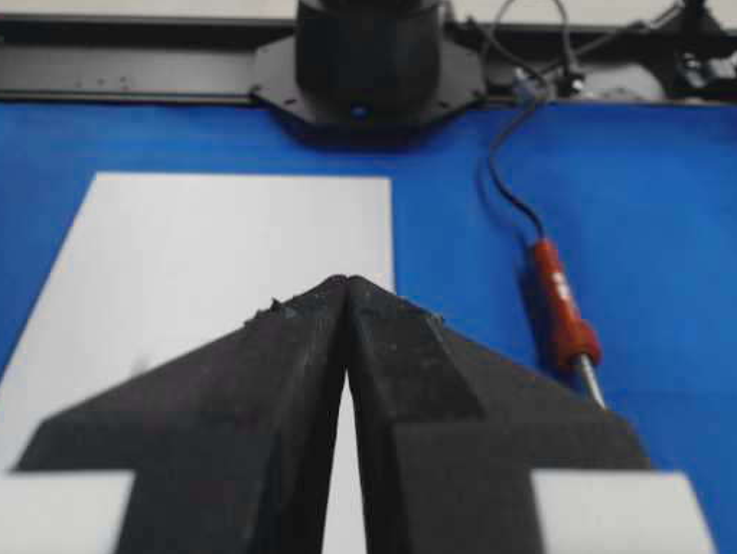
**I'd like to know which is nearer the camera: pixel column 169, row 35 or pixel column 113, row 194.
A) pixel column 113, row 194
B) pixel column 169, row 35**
A

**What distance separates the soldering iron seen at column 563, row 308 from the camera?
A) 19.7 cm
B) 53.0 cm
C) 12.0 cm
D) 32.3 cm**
B

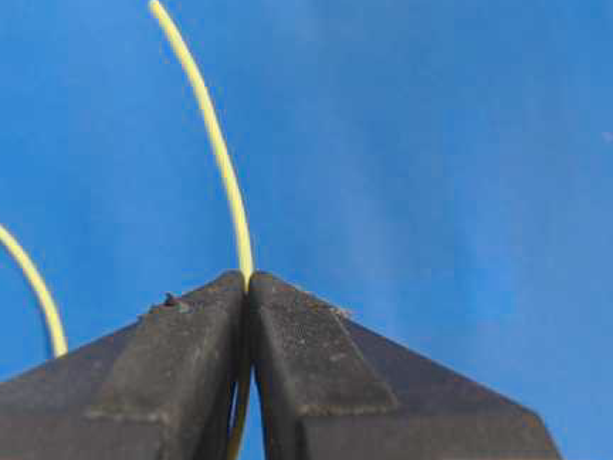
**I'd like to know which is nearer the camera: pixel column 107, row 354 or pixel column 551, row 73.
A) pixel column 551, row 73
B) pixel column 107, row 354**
B

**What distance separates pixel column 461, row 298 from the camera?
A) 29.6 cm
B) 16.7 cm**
A

